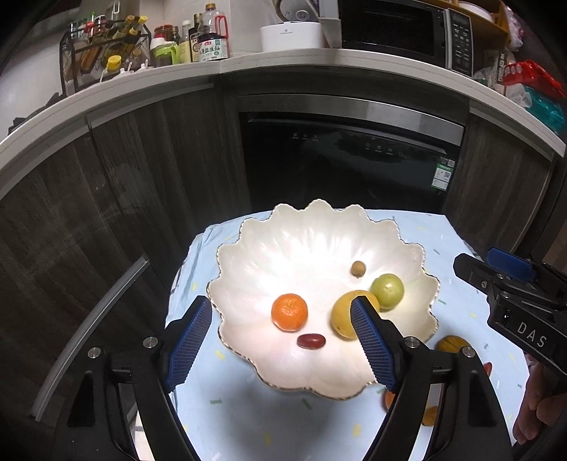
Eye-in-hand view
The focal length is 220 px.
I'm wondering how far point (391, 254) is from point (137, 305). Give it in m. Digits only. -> 0.557
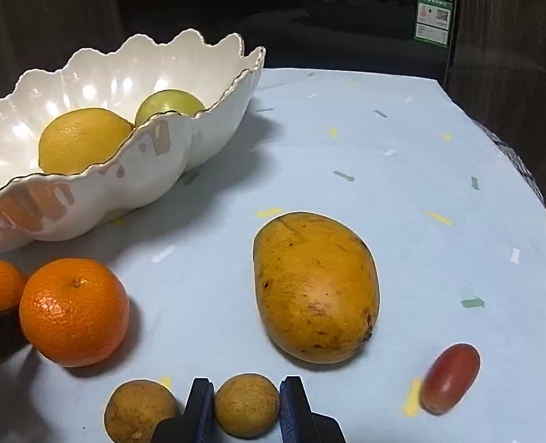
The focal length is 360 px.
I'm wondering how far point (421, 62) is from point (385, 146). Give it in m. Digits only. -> 0.256
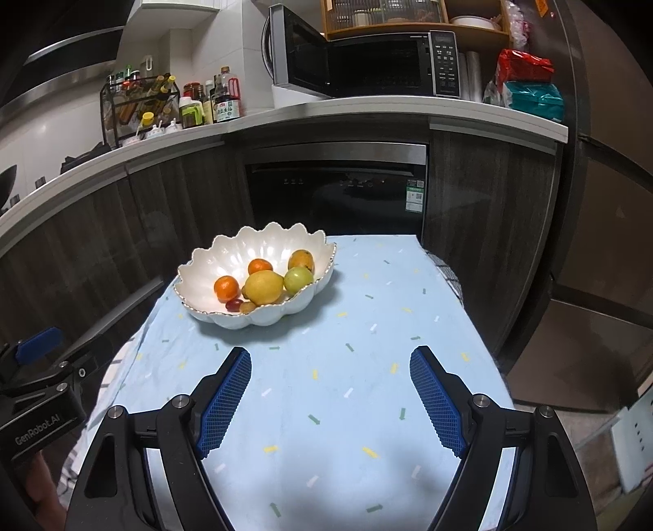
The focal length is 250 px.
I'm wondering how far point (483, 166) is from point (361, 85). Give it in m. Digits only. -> 0.495
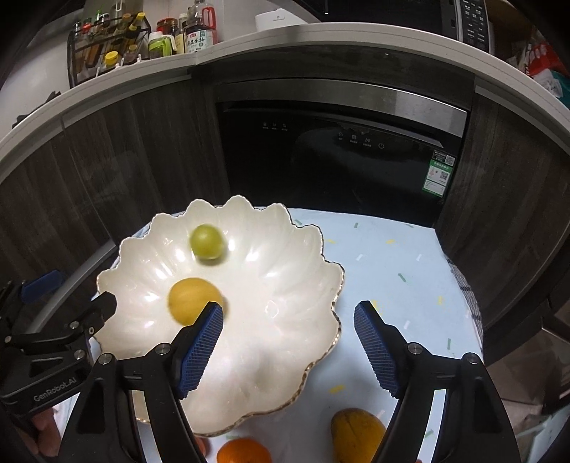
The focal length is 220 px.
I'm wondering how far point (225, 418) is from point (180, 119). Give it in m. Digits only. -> 0.625
